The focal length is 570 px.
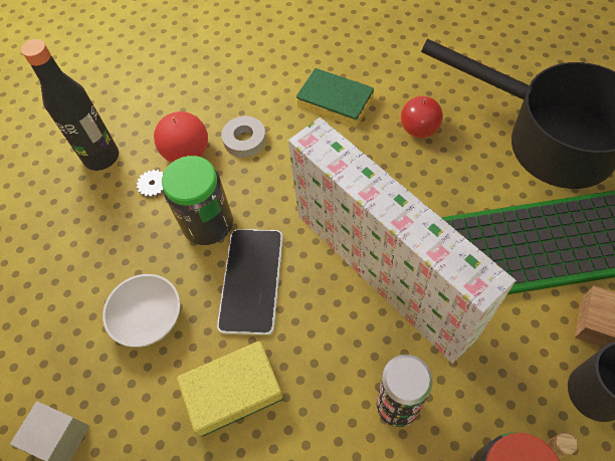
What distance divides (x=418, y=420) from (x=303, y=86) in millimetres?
552

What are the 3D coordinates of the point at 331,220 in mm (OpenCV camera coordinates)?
(31, -13, 751)

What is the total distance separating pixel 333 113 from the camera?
92.6cm

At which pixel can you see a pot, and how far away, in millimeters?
[567,114], 914 millimeters

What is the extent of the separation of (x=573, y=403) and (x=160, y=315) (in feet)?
1.798

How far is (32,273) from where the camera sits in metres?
0.833

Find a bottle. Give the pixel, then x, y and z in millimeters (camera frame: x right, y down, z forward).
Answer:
(71, 109), at (-329, -169, 798)

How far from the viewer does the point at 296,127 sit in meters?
0.938

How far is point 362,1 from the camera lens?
1.077m

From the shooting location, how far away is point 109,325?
76.0 cm

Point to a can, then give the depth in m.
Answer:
(403,390), 0.590 m

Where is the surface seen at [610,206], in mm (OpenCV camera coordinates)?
(442, -35, 817)

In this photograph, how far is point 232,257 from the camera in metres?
0.818

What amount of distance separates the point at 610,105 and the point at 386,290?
0.474 metres

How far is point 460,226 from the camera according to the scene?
0.811 m

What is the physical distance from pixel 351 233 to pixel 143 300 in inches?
12.18

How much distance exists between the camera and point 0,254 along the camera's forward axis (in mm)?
852
